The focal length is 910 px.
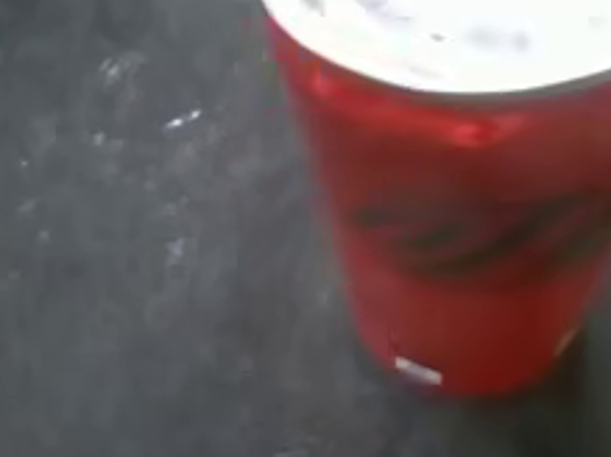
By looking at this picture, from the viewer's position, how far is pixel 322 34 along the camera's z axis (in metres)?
0.097

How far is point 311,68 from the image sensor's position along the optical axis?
0.328 ft

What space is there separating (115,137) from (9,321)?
6.1 cm

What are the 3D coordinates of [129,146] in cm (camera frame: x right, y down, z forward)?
(-5.2, -2.4, 26.1)

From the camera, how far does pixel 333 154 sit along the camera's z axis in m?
0.116

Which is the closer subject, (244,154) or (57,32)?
(244,154)

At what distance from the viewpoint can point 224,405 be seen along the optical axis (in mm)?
230

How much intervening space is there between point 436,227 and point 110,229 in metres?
0.149

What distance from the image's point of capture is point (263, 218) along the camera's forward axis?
0.248m

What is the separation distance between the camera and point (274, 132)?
25.8cm

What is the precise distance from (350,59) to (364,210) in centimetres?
3.6

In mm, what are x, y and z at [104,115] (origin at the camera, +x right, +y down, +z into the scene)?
(-60, -33, 266)

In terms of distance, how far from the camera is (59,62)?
0.275 meters

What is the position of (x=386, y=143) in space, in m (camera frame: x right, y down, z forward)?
(0.009, -0.010, 0.104)

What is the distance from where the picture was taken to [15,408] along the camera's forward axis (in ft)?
0.772

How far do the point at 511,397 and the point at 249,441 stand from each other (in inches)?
2.56

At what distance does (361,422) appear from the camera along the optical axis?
0.225 m

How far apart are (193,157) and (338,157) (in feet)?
0.484

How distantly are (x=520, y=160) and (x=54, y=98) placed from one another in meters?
0.197
